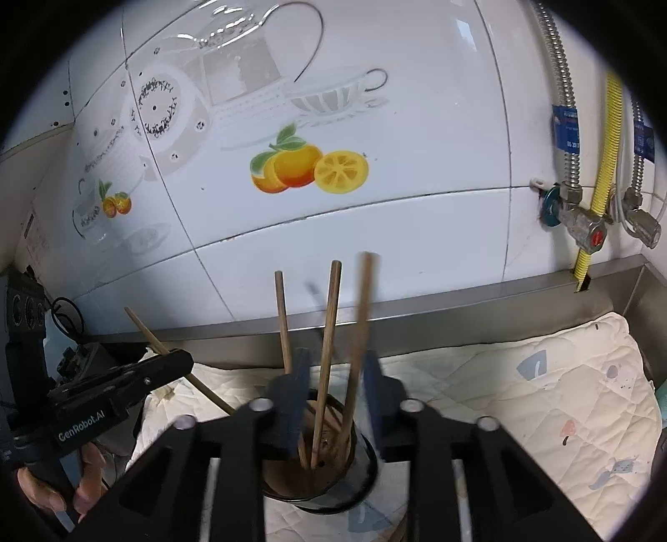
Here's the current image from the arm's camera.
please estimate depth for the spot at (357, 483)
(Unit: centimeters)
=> 17.4 cm
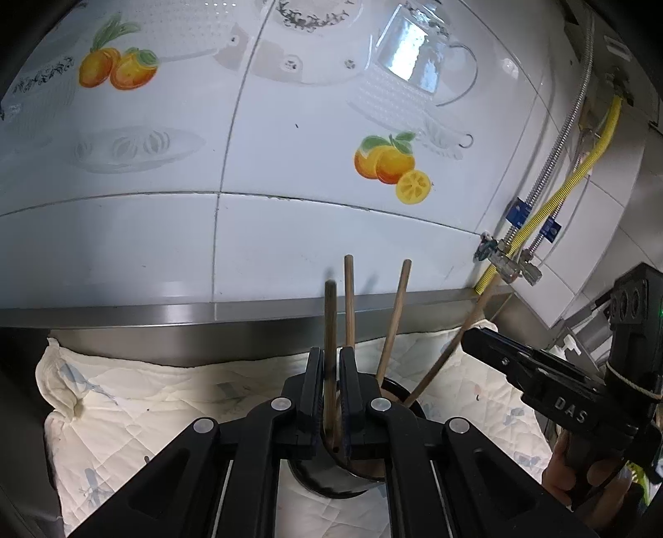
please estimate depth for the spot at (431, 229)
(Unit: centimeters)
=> 28.4 cm
